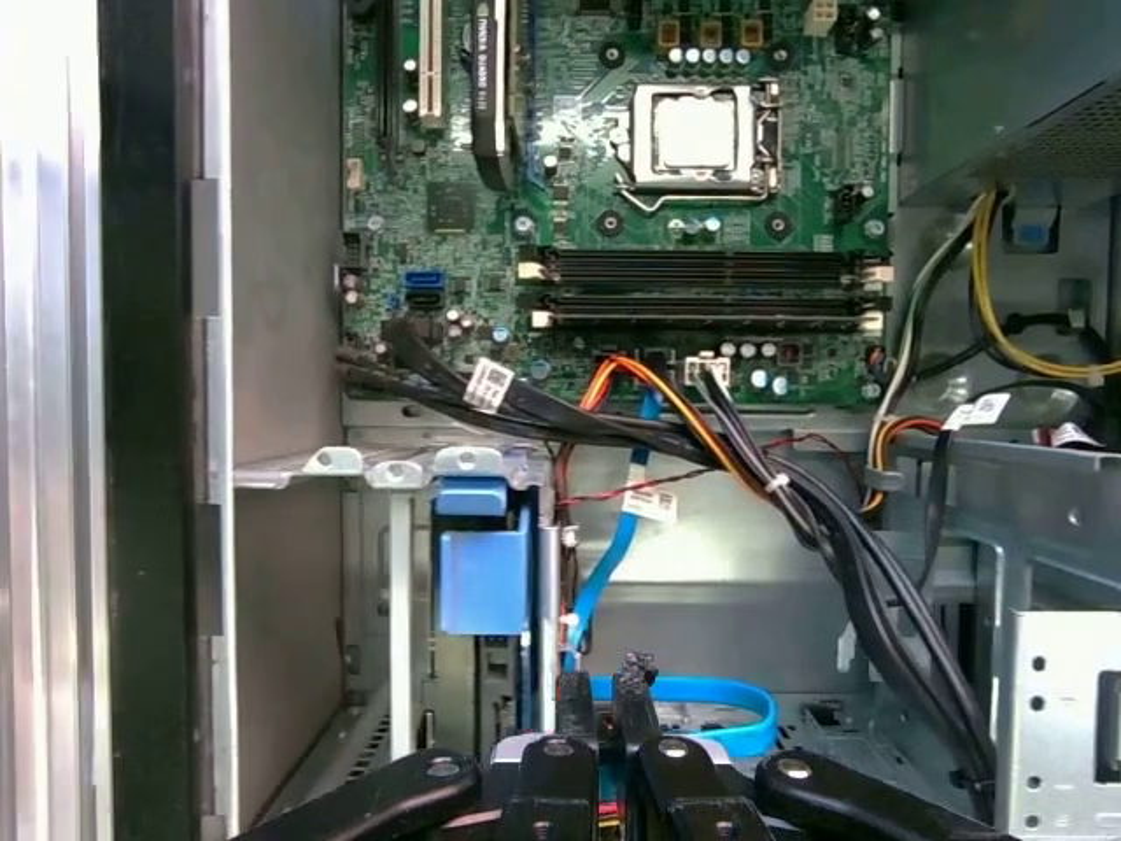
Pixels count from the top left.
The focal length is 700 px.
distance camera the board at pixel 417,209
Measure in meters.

0.309 meters.

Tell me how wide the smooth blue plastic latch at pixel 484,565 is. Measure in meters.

0.022 meters.

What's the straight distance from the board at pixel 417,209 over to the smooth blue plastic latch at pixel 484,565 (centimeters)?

19.4 centimeters.

